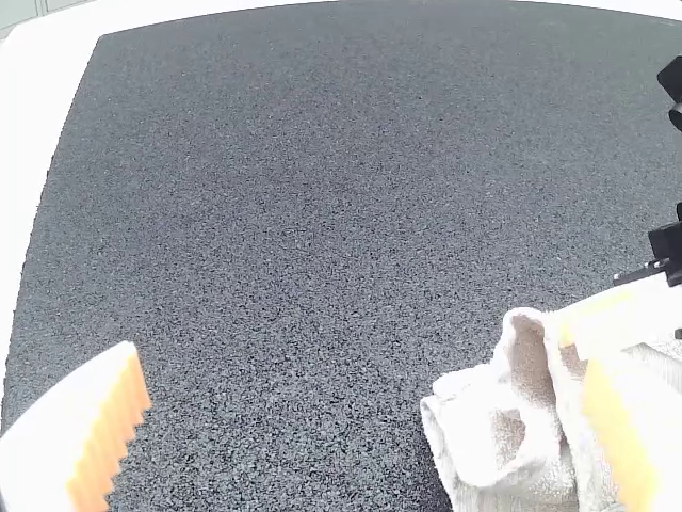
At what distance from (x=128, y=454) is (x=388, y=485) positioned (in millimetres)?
129

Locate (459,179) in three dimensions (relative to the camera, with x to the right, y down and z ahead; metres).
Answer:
(0.065, -0.063, 0.424)

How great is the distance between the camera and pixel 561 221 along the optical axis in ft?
1.303

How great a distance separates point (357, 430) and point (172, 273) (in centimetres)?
15.4

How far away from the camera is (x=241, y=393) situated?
0.947 ft

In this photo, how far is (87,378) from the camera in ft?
0.331

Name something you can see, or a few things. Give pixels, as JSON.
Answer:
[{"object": "towel", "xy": [501, 428]}]

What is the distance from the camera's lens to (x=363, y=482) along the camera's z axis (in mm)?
258

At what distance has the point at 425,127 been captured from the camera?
47.4cm

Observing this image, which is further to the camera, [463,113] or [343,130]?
[463,113]

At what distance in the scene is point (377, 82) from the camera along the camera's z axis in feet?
1.731

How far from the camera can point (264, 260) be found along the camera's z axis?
35.7cm

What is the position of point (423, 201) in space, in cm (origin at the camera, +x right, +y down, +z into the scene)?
(3.6, -4.5, 40.4)

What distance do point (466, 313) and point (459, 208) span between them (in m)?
0.094

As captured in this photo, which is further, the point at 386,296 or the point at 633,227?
the point at 633,227

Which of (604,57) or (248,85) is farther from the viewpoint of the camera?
(604,57)

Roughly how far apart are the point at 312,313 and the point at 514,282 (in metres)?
0.124

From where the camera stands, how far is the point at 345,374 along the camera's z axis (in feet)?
0.987
